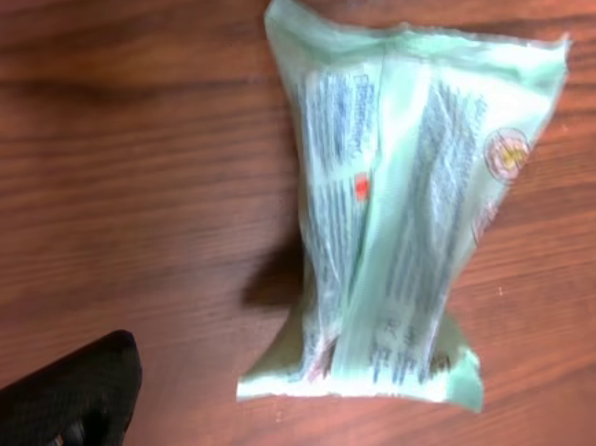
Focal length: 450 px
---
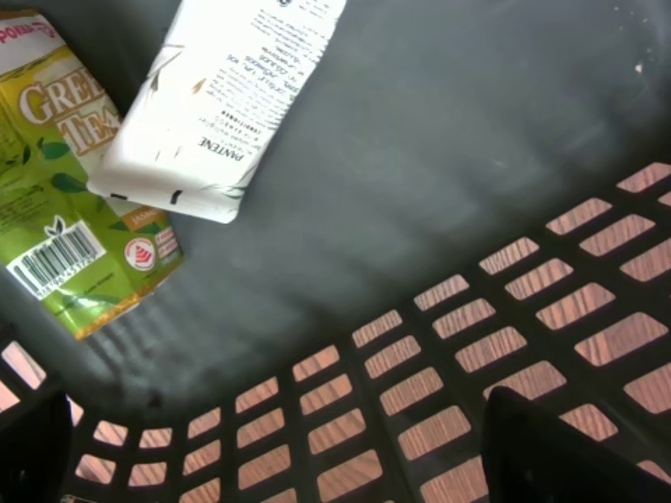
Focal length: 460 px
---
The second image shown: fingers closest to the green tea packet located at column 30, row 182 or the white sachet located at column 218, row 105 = The white sachet.
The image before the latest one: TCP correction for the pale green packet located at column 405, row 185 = 0 inches to the right, 1 inch up.
